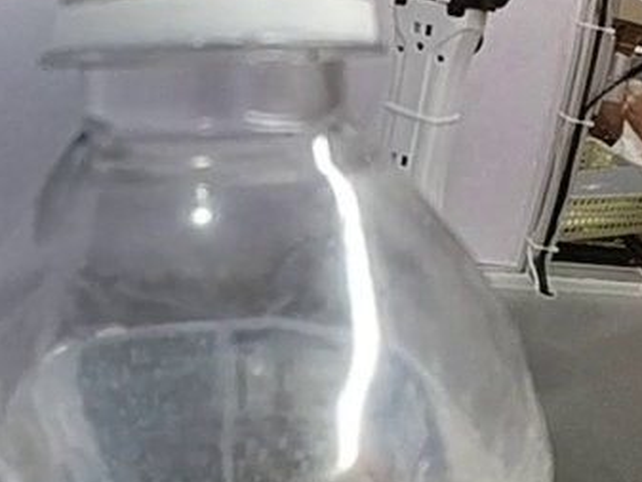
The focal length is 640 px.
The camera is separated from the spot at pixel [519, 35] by 70 centimeters.
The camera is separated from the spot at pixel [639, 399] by 61 centimeters.
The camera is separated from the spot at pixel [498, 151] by 76 centimeters.
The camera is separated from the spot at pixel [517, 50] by 71 centimeters.
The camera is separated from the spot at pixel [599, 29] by 68 centimeters.
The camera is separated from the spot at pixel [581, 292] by 81 centimeters.
